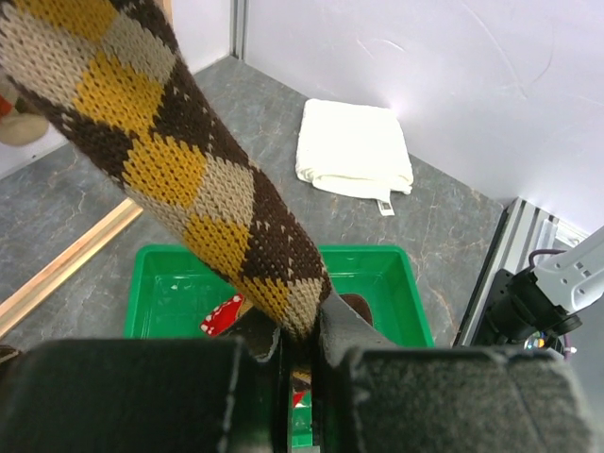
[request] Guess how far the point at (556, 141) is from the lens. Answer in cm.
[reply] ~65.5 centimeters
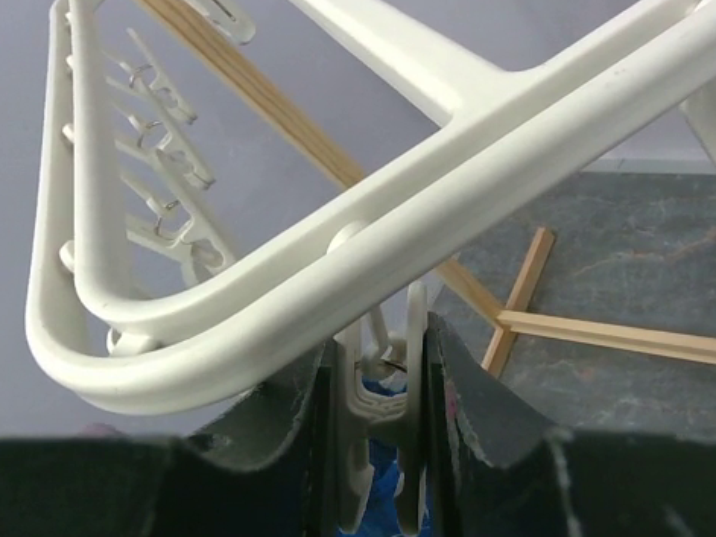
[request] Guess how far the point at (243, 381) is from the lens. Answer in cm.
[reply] ~9.5 centimeters
